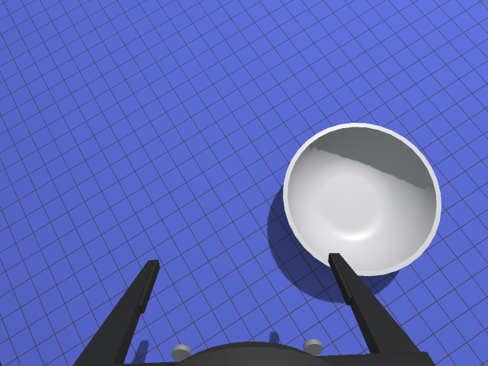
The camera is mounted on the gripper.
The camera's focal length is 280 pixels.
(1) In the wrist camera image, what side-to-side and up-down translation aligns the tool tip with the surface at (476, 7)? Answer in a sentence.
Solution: Shift it 0.202 m to the right and 0.122 m up.
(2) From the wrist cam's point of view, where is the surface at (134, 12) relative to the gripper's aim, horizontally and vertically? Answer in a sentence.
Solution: The offset is 0.095 m to the left and 0.120 m up.
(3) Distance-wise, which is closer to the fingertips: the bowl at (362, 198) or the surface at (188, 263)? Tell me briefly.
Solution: Looks like the surface at (188, 263).
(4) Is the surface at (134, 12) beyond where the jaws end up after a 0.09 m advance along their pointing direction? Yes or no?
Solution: Yes
